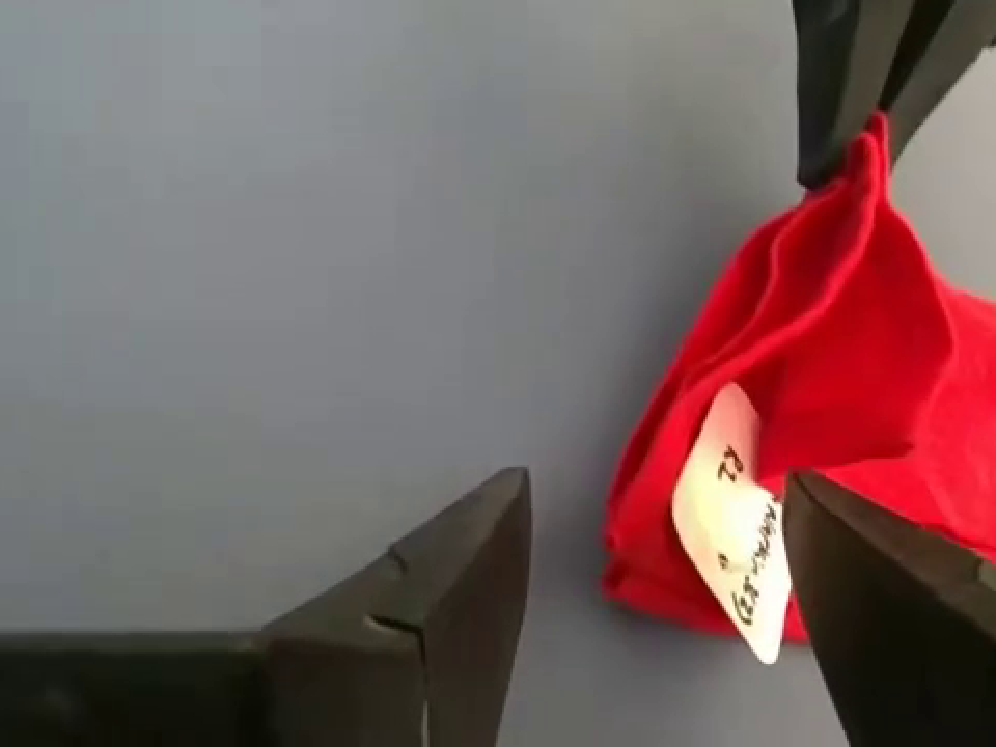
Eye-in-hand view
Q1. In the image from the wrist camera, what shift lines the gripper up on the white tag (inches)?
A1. right by 0.6 inches, down by 0.4 inches

